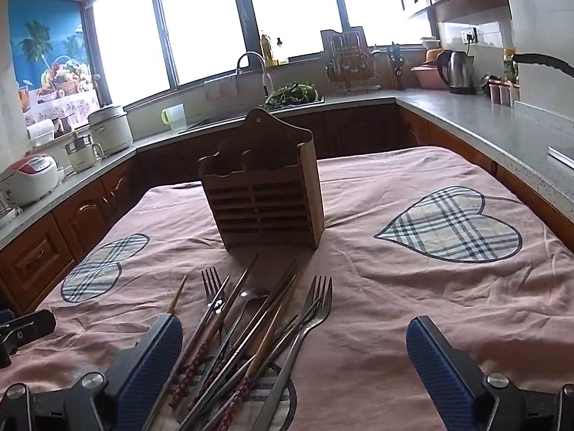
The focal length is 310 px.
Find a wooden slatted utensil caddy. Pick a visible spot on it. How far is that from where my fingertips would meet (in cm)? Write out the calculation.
Where the fingertips would meet: pixel (295, 316), depth ≈ 12.9 cm
Wooden slatted utensil caddy: pixel (260, 181), depth ≈ 37.9 cm
Forward = object depth - fingertip depth = 37.9 - 12.9 = 25.0 cm
Right of the fingertips ≈ -4.2 cm
Down from the fingertips ≈ -10.0 cm
Straight-line distance = sqrt(forward^2 + right^2 + down^2) = sqrt(25.0^2 + (-4.2)^2 + (-10.0)^2) = 27.3 cm
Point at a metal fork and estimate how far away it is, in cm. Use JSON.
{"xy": [320, 287], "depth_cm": 32.8}
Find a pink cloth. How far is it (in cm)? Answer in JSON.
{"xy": [530, 314], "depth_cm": 21.2}
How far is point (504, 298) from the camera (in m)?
0.245
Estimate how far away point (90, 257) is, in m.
0.506
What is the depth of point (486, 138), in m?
0.546
